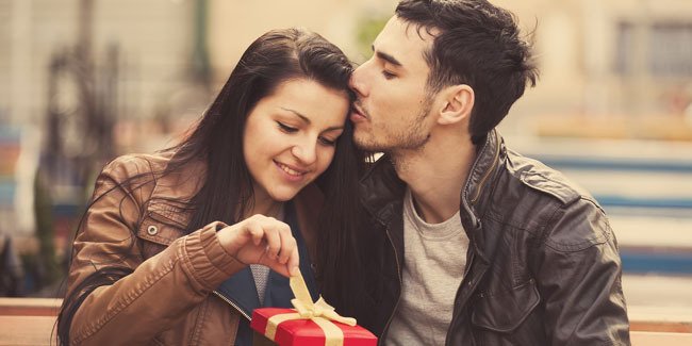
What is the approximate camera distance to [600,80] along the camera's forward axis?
18609mm

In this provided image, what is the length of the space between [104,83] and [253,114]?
8.27m

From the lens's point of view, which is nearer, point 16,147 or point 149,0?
point 16,147

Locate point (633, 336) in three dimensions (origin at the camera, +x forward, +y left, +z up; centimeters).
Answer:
(287, -82, -47)

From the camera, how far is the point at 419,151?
9.40 ft

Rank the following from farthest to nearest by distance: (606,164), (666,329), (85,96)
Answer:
1. (606,164)
2. (85,96)
3. (666,329)

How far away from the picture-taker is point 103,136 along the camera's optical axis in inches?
347

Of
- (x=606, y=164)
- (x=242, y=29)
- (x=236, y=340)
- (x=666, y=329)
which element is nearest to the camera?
(x=236, y=340)

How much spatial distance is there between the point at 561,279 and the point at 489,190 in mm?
338

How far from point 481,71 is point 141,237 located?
1060mm

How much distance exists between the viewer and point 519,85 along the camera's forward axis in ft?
9.55

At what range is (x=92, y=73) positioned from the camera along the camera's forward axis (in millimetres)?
9922

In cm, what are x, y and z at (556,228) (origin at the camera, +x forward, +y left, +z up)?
(251, -52, -14)

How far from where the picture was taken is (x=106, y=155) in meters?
8.60

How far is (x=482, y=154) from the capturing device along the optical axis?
8.87 feet

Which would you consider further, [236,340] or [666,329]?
[666,329]

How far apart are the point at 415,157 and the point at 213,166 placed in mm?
588

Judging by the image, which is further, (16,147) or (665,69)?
(665,69)

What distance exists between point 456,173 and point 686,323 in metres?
0.85

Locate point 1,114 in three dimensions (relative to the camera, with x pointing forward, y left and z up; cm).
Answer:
(1722, 586, 100)

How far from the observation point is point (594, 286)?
2428 millimetres

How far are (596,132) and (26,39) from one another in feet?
32.9

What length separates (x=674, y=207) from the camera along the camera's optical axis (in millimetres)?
8492
